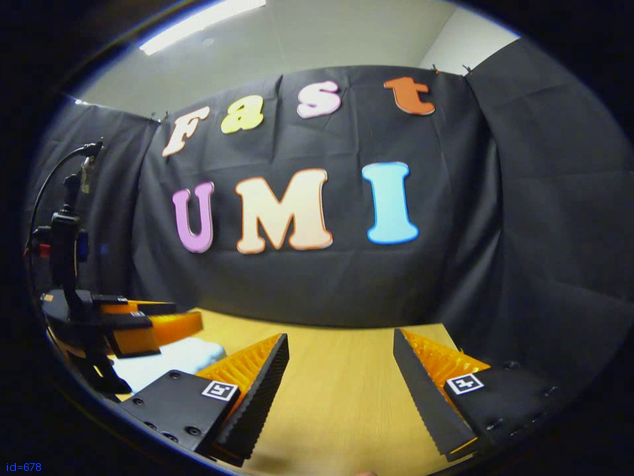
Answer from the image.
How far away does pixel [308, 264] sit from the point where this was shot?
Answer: About 27.8 in
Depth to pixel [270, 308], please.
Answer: About 29.3 in
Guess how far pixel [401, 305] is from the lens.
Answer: About 26.0 in
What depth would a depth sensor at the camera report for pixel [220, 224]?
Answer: About 29.9 in
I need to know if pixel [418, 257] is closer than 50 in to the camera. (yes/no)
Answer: Yes
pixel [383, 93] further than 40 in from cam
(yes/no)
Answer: No
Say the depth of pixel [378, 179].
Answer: About 26.0 in
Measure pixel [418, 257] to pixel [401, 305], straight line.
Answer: About 7.9 in
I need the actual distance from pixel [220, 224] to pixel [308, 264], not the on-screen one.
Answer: About 15.2 in
